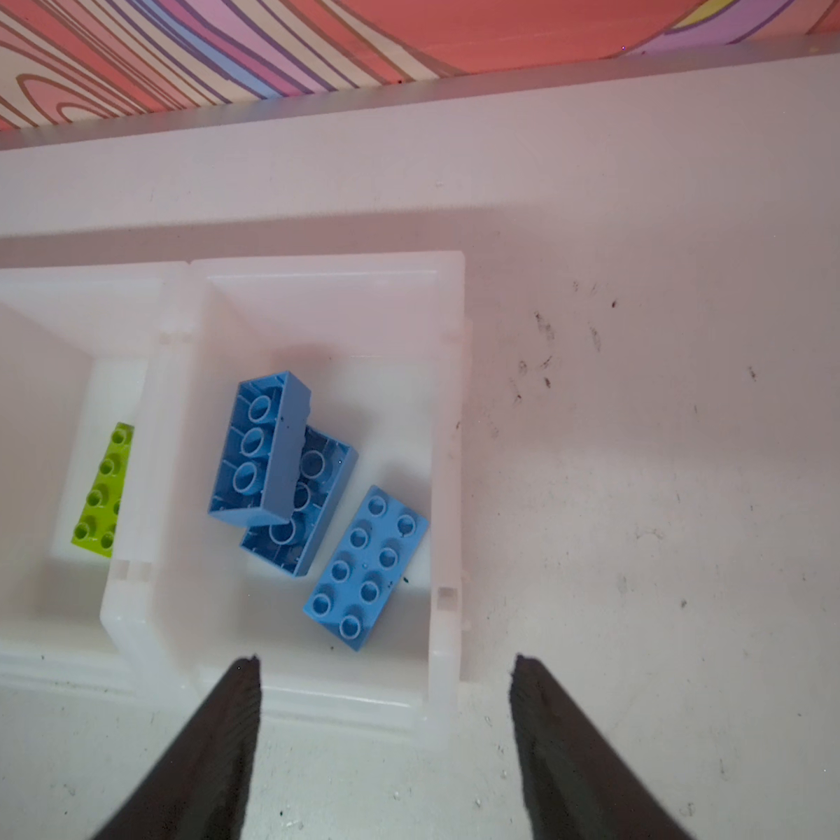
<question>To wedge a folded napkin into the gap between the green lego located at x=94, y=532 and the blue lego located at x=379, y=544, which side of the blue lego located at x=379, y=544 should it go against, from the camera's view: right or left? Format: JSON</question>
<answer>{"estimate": "left"}</answer>
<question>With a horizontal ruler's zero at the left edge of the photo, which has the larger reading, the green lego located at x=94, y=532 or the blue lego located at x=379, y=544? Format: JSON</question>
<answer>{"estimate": "the blue lego"}</answer>
